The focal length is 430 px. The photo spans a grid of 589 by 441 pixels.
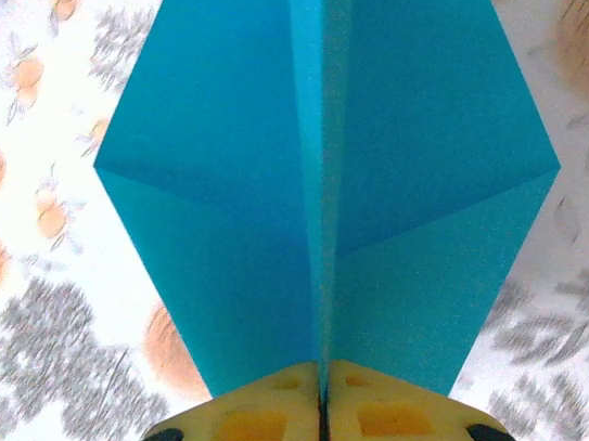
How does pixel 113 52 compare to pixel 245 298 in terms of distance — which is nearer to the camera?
pixel 245 298

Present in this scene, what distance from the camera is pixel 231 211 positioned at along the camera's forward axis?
0.310 feet

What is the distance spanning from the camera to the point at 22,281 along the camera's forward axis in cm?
17.9

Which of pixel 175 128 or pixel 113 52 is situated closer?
pixel 175 128

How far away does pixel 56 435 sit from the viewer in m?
0.176

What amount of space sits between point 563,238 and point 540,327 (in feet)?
0.092

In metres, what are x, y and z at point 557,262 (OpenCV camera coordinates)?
(0.079, 0.013, 0.123)

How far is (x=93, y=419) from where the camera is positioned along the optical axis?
0.561 ft

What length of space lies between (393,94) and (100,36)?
0.422ft

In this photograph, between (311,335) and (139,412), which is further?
(139,412)

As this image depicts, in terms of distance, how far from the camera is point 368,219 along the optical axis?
0.092m

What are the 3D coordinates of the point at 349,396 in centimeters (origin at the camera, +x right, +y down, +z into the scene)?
(0.9, 3.0, 7.2)

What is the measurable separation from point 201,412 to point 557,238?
0.111m

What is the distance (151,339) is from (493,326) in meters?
0.121

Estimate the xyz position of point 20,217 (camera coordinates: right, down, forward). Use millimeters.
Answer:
(-112, -1, 179)

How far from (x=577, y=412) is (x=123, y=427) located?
16.0 cm

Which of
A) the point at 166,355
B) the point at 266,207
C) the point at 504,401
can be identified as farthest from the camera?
the point at 166,355

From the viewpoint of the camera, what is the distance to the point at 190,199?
0.096 metres

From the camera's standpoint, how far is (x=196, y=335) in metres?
0.106

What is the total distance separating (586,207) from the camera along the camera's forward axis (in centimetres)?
12.0

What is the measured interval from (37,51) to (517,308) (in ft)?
0.664

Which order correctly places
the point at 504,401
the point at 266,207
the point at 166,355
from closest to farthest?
the point at 266,207
the point at 504,401
the point at 166,355

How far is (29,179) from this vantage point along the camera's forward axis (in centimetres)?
17.7
